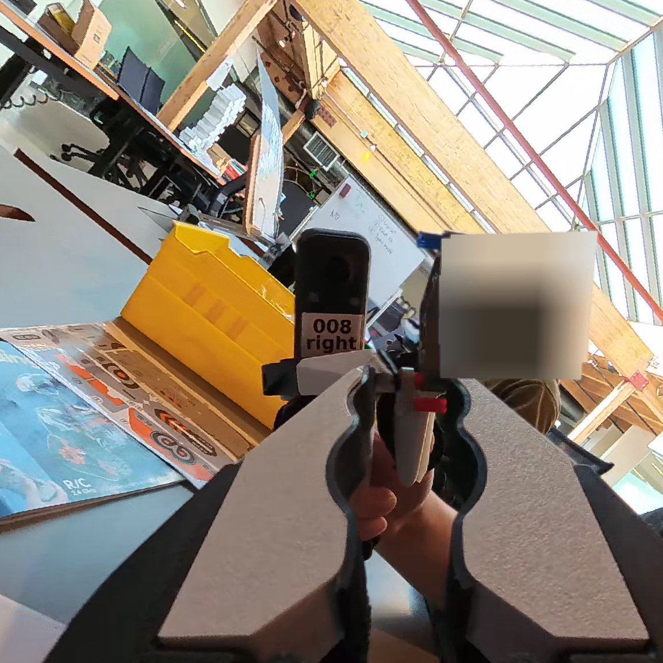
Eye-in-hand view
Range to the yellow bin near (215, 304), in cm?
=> 47.3 centimeters
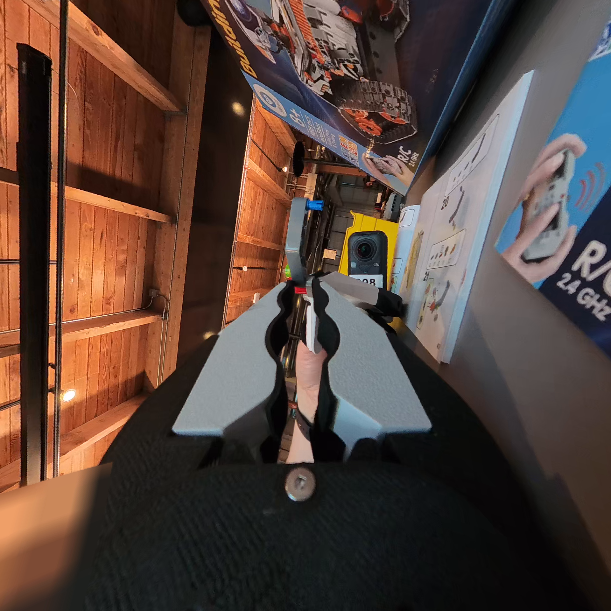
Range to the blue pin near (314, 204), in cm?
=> 13.7 centimeters
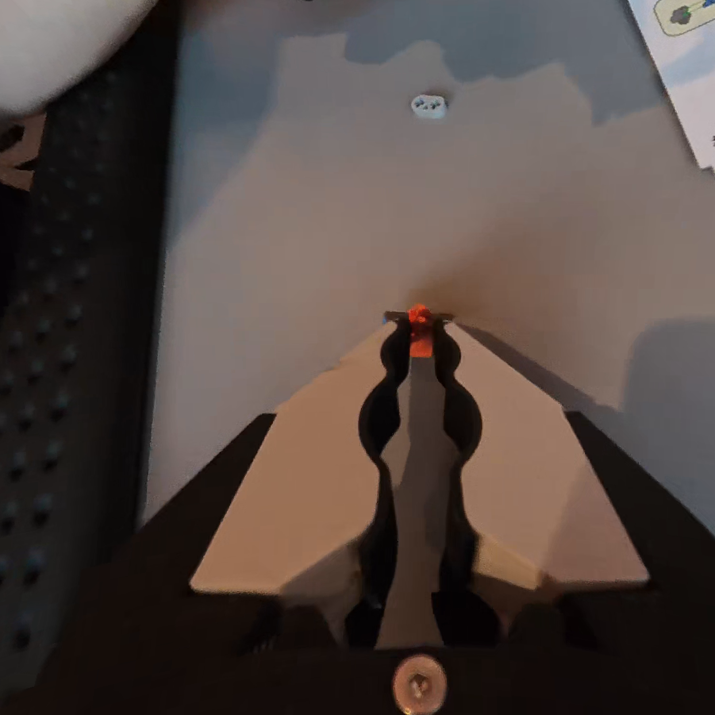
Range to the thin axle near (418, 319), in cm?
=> 14.5 centimeters
